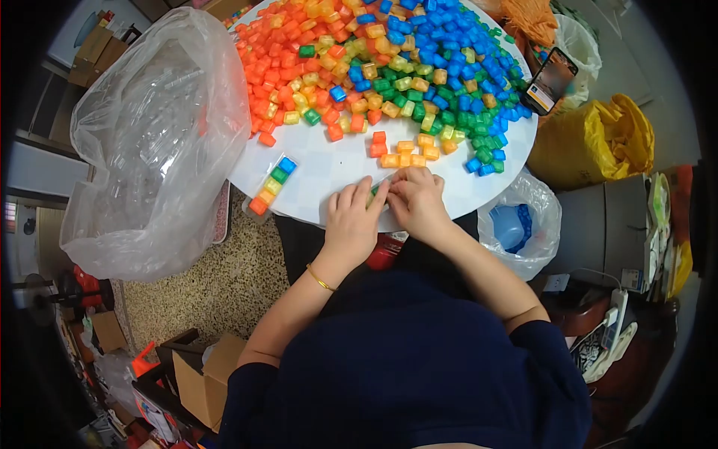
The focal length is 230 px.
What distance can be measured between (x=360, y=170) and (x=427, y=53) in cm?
23.4

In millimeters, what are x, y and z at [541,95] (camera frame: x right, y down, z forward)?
(392, -265, 318)

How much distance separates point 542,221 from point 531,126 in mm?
354

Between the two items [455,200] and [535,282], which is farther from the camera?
[535,282]

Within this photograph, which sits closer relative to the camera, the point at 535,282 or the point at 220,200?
the point at 220,200

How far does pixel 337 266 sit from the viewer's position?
0.311 m

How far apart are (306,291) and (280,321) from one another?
0.190 feet

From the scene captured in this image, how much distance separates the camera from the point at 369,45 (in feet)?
0.942

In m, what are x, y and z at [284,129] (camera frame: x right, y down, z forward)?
(-0.134, -0.163, 0.380)

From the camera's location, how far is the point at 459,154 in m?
0.375

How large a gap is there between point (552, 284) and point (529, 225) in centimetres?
29.2

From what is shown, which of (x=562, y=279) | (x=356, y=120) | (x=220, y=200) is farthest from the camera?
(x=562, y=279)

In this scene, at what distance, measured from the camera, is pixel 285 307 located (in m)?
0.292

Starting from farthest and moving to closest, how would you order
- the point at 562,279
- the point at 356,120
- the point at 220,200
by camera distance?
the point at 562,279, the point at 220,200, the point at 356,120

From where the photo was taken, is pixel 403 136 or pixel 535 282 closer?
pixel 403 136

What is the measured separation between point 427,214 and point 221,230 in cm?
45.1

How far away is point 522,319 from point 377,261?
37.2 cm

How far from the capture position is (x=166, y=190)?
32.6 cm

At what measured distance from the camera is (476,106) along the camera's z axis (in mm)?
333

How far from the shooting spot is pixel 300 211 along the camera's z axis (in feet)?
1.203

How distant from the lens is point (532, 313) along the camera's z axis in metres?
0.238

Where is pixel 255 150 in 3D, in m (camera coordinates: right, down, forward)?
(-0.186, -0.125, 0.377)

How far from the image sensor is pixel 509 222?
2.324 feet
